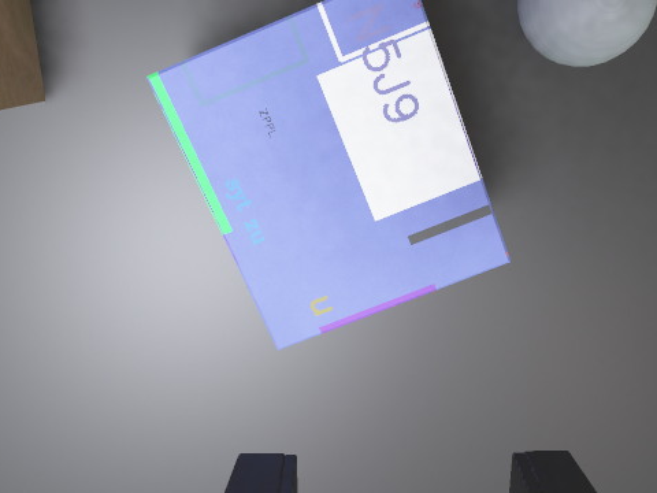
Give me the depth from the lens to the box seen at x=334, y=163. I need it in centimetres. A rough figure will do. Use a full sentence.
The box seen at x=334, y=163 is at a depth of 18 centimetres.
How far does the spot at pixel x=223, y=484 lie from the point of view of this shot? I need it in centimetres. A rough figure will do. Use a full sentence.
In camera coordinates, the spot at pixel x=223, y=484 has a depth of 27 centimetres.
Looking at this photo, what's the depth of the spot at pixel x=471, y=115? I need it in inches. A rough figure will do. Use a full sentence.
In camera coordinates, the spot at pixel x=471, y=115 has a depth of 9 inches.
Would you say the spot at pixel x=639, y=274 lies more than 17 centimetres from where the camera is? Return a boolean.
True
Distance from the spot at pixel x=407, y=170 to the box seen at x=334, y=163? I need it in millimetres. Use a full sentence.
The distance separating the box seen at x=334, y=163 and the spot at pixel x=407, y=170 is roughly 20 millimetres.
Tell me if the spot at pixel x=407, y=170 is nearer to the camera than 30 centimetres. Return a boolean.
True
